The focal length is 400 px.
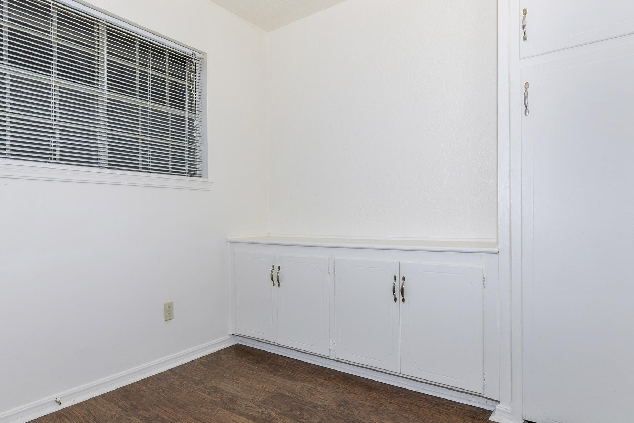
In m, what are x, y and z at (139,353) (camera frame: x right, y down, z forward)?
(-1.10, 0.88, 2.36)

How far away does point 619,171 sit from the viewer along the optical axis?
175cm

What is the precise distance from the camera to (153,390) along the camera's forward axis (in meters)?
2.19

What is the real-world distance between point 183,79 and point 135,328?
173cm

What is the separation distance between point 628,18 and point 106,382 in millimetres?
3033

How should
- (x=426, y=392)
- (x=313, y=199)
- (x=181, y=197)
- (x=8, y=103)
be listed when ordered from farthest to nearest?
1. (x=313, y=199)
2. (x=181, y=197)
3. (x=426, y=392)
4. (x=8, y=103)

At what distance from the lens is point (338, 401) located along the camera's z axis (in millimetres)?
2125

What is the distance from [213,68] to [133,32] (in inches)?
24.7

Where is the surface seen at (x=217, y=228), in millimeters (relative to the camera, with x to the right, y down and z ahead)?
(-754, 125, 2950)

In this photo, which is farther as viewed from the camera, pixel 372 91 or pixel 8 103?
pixel 372 91

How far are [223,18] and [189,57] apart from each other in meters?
0.47

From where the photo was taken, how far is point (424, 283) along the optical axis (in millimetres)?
2204

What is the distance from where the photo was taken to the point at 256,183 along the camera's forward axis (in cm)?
335

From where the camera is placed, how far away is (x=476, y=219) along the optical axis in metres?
2.55

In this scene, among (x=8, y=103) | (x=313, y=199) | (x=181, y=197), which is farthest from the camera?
(x=313, y=199)

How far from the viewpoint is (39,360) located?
1.88 metres

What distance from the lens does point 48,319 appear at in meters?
1.93

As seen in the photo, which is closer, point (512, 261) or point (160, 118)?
point (512, 261)

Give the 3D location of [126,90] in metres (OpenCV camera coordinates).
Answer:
(-1.19, -0.75, 2.43)

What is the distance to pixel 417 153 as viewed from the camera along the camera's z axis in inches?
109

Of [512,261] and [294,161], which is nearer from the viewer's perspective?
[512,261]

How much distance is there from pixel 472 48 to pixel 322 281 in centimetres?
171

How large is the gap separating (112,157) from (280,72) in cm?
167
